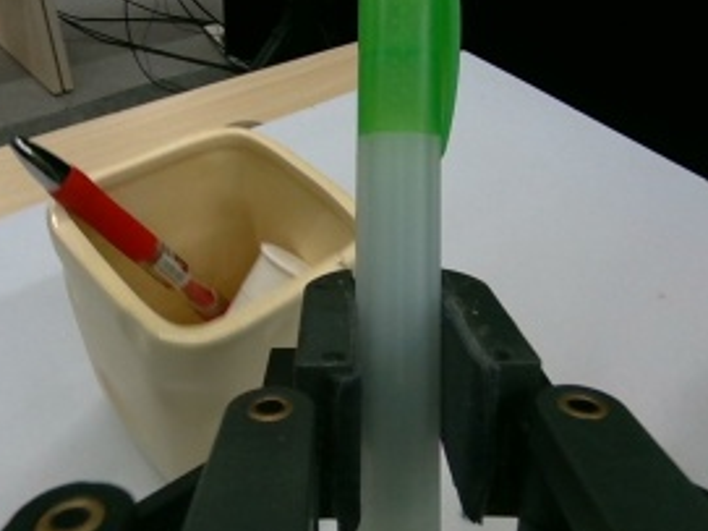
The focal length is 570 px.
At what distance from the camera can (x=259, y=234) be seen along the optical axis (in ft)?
0.790

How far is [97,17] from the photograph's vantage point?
2072 millimetres

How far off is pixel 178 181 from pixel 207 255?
0.040 meters

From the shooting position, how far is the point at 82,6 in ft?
6.918

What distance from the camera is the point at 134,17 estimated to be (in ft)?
6.908

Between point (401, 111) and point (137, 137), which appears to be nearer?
point (401, 111)

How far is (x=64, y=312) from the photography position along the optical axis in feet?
0.922

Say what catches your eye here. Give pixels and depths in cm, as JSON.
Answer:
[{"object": "red pen", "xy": [118, 231], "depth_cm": 18.0}]

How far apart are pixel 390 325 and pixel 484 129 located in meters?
0.412

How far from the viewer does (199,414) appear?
0.556ft

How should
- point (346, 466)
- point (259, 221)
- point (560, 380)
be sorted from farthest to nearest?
point (560, 380) > point (259, 221) > point (346, 466)

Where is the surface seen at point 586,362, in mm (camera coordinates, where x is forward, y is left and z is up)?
(305, -125, -52)

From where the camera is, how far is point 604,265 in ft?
1.194

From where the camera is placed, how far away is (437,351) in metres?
0.083

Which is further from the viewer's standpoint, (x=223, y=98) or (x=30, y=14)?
(x=30, y=14)

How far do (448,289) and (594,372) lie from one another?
9.83 inches

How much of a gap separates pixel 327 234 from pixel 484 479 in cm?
14.5

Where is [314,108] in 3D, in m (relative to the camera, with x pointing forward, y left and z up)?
(0.453, 0.031, 0.124)
